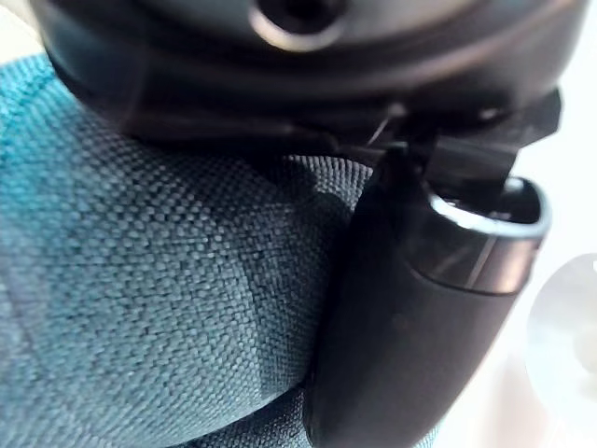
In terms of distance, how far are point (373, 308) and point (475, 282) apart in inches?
0.84

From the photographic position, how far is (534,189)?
6.3 cm

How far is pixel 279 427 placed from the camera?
8.1 centimetres

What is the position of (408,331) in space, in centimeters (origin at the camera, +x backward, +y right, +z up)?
(-6.1, 2.1, -2.1)

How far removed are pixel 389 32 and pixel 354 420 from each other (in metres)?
0.082

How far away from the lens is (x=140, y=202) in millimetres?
55

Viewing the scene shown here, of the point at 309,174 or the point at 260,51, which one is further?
the point at 309,174

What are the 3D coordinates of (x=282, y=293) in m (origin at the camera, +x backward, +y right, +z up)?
(-0.064, -0.007, -0.013)

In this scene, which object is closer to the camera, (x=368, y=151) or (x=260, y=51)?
(x=260, y=51)

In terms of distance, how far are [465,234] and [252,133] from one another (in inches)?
1.80

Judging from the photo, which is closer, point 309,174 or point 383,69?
point 383,69

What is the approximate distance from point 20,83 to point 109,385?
0.062m

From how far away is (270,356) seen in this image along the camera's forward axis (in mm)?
65

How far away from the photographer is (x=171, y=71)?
0.046 metres

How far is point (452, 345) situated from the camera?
0.199 ft

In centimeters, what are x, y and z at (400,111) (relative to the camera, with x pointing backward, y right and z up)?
(-5.3, 1.7, 2.4)

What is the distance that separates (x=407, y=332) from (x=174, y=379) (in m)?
0.051

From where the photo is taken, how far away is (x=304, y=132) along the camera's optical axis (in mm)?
57

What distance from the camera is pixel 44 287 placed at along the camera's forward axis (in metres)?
0.048

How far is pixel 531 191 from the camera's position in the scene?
2.46 inches

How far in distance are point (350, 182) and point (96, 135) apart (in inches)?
2.20
